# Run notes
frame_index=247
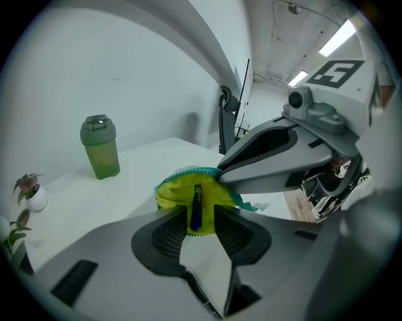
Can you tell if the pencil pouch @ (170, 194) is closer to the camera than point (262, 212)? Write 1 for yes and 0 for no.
1
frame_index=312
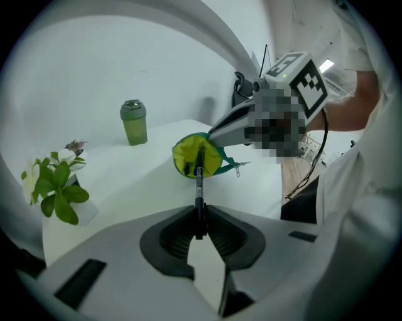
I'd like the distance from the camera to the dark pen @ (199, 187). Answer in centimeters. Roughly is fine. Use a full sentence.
The camera is separated from the dark pen @ (199, 187) by 13 cm.
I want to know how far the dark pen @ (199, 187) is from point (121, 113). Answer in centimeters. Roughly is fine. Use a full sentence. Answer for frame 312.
distance from the dark pen @ (199, 187) to point (121, 113) is roughly 32 cm
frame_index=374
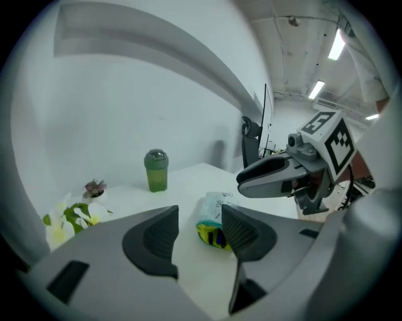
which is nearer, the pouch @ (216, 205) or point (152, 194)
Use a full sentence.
Checking the pouch @ (216, 205) against point (152, 194), the one with less depth is the pouch @ (216, 205).
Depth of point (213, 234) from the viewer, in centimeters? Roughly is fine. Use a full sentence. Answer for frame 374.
Point (213, 234) sits 16 cm from the camera.
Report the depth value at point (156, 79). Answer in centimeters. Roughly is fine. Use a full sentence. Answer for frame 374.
The camera is separated from point (156, 79) by 37 cm.
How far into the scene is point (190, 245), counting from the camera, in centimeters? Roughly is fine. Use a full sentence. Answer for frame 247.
The camera sees point (190, 245) at a depth of 12 cm.
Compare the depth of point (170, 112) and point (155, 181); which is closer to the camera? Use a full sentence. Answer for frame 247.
Weighing point (170, 112) against point (155, 181) for camera distance, the nearer is point (155, 181).
